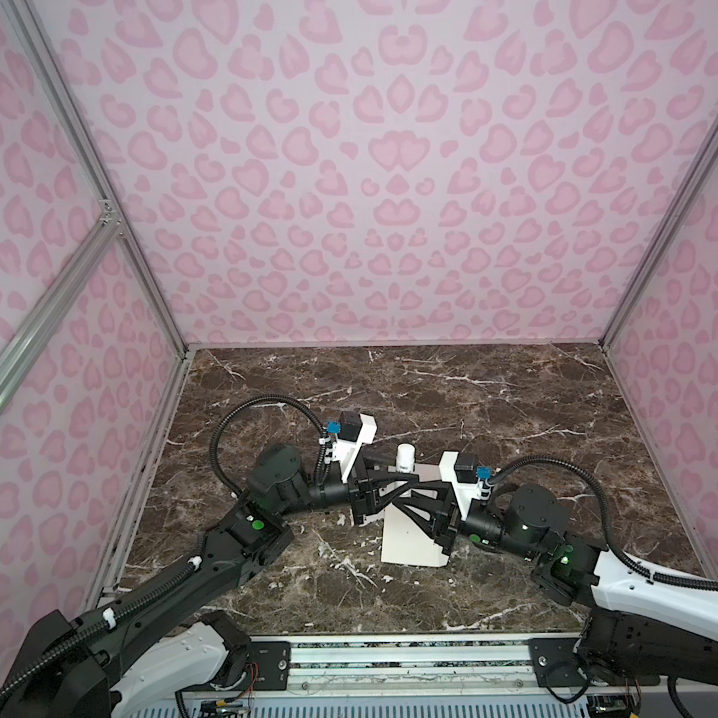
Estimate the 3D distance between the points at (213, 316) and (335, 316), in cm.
32.5
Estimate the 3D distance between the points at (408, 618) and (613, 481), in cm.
52.9
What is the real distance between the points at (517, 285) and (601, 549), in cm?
72.9
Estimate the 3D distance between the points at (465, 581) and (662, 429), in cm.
62.0
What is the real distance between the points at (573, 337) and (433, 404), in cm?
48.1
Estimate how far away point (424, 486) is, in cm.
65.6
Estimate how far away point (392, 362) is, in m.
1.195
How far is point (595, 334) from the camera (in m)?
1.254
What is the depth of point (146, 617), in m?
0.453
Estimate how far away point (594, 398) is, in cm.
110.9
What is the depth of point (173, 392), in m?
1.169
